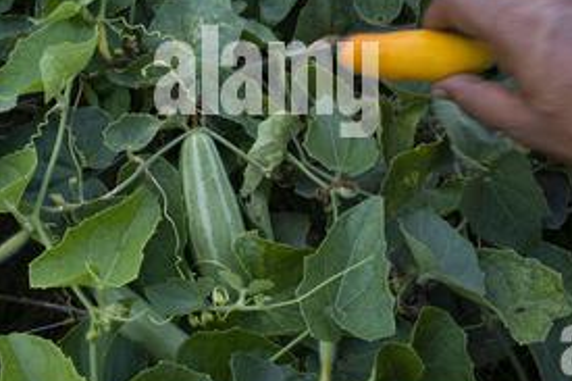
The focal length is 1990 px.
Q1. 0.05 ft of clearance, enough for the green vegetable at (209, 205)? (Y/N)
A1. N

